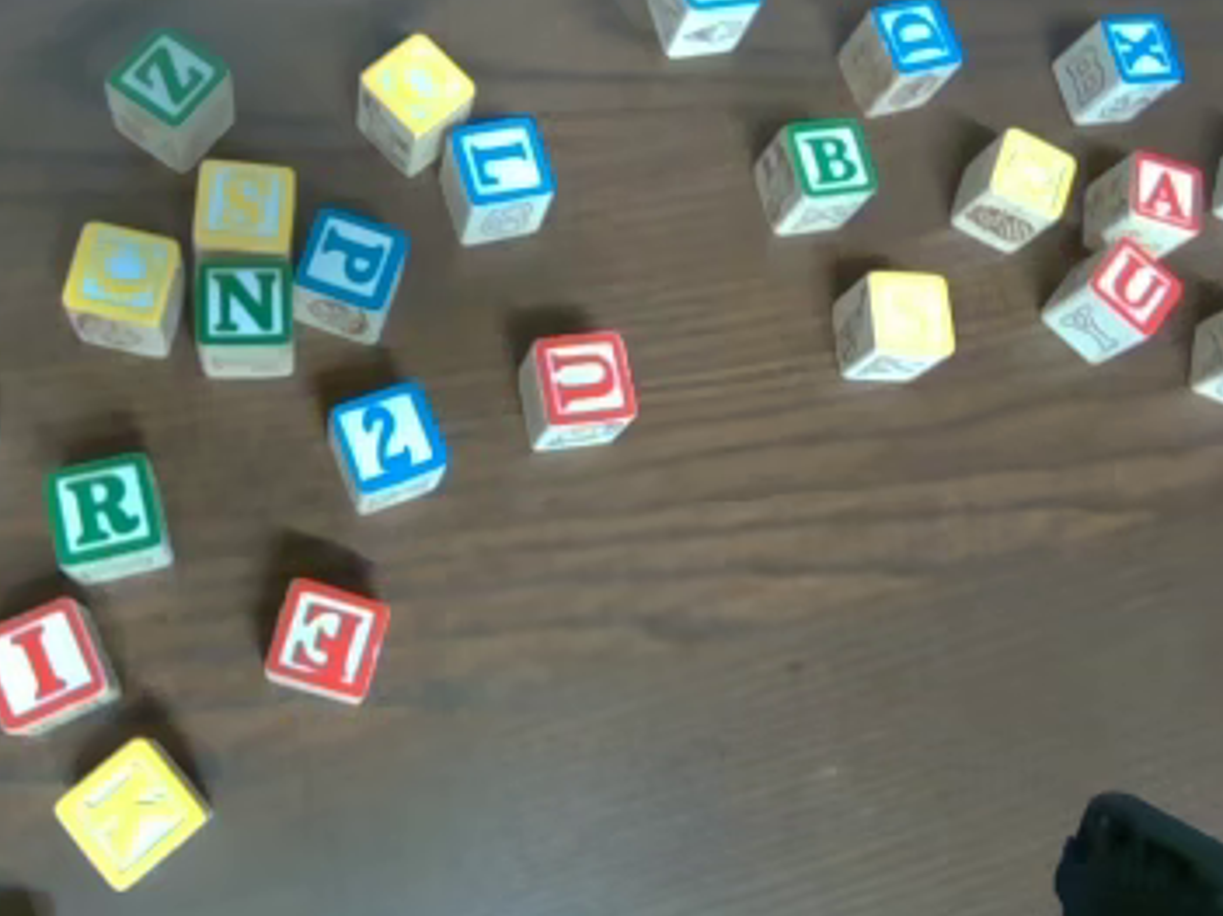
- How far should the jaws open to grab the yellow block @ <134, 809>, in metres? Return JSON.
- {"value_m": 0.031}
